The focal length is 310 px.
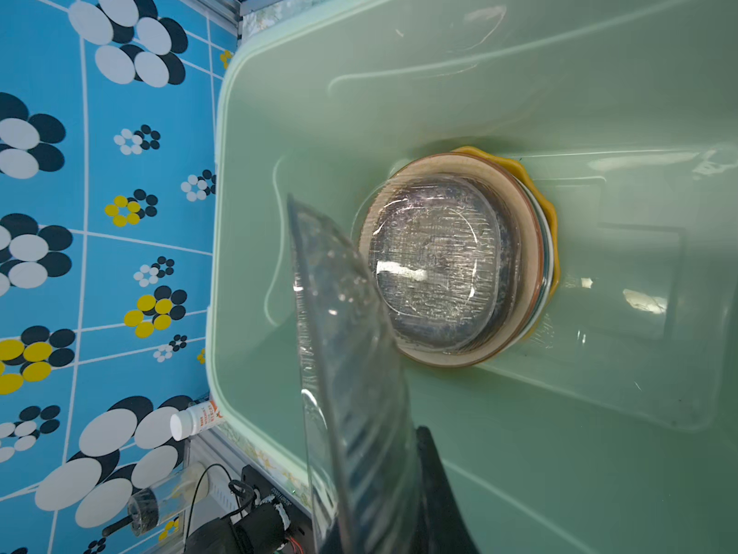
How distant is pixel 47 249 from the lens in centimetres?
48.6

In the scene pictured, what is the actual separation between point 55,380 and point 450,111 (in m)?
0.677

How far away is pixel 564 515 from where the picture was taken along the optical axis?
157 mm

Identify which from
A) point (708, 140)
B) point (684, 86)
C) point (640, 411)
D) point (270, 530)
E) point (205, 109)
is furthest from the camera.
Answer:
point (205, 109)

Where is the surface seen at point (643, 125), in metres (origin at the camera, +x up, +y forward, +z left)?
(0.099, 0.198, -0.191)

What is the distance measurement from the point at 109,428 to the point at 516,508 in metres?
0.703

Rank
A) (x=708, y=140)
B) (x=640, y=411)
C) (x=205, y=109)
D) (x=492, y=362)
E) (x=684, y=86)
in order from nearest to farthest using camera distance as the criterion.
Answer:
(x=684, y=86)
(x=708, y=140)
(x=640, y=411)
(x=492, y=362)
(x=205, y=109)

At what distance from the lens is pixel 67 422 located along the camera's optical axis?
0.547 m

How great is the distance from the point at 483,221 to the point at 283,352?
20.5 cm

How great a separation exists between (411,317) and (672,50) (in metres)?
0.243

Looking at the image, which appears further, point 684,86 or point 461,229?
point 461,229

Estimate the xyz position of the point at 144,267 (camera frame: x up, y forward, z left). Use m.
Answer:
(0.017, 0.582, 0.395)

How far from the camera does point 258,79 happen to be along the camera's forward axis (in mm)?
221

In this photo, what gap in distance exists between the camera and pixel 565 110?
198 millimetres

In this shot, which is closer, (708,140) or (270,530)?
(708,140)

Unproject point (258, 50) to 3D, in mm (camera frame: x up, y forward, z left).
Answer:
(138, 202, 70)

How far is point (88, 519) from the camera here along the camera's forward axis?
60.0cm

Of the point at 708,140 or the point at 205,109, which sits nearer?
the point at 708,140

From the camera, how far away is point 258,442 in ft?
0.703

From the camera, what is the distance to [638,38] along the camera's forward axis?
0.424 ft

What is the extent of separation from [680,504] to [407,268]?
0.236m

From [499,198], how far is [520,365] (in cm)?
15.2

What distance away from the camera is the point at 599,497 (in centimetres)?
16.7
